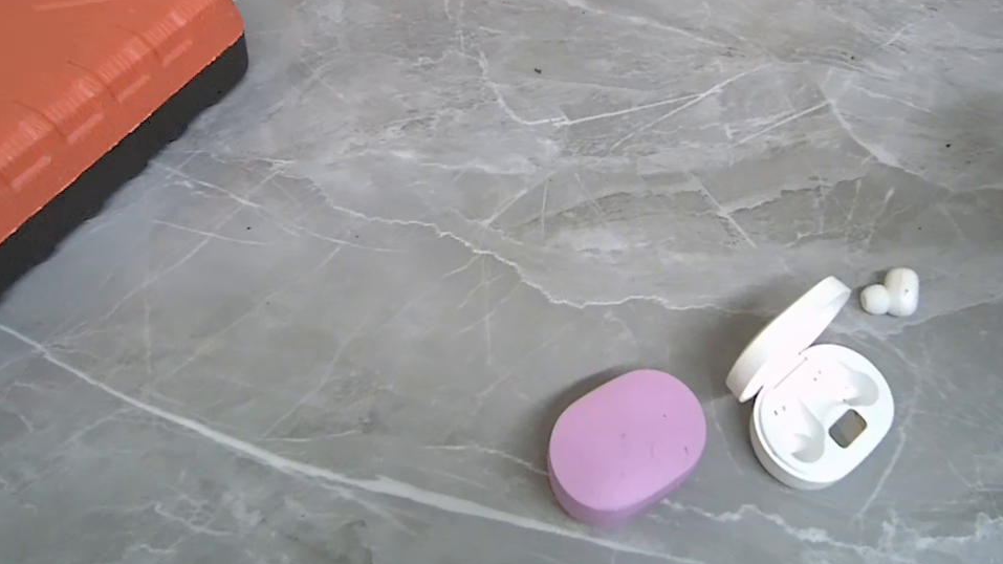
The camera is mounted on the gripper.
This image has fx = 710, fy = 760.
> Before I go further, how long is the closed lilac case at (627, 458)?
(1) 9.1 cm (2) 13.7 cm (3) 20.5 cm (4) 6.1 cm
4
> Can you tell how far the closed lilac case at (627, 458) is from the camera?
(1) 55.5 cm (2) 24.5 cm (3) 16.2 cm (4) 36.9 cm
2
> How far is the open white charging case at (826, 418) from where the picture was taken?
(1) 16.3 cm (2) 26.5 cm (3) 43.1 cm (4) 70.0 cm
2
